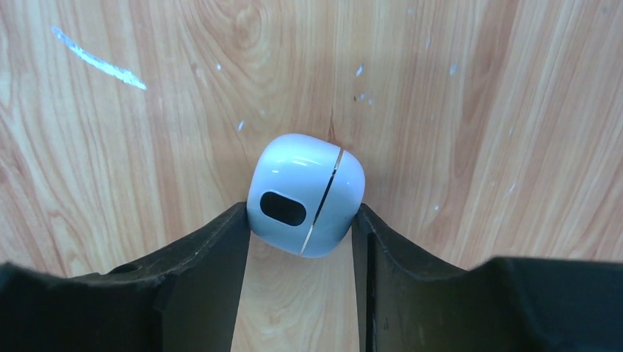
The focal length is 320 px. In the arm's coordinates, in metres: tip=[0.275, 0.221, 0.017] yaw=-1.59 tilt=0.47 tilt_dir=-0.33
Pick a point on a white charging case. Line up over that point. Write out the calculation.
White charging case: at (308, 183)
Going straight down, the gripper lands at: (295, 212)
Error right in the image ~ 0.004 m
Error up in the image ~ 0.024 m
Image right, in the arm's axes = (cos(yaw), sin(yaw)) = (cos(-1.59), sin(-1.59)) = (-0.019, -1.000)
Image up, in the arm's axes = (-sin(yaw), cos(yaw)) = (1.000, -0.019)
Move = error right * image right + error up * image up = 0.004 * (-0.019, -1.000) + 0.024 * (1.000, -0.019) = (0.024, -0.004) m
Target = tip + move = (0.275, 0.221) + (0.024, -0.004) = (0.299, 0.217) m
Length of the move = sqrt(0.024**2 + (-0.004)**2) = 0.024 m
Lined up to begin with (within 0.02 m)? 0.024 >= 0.02, so no
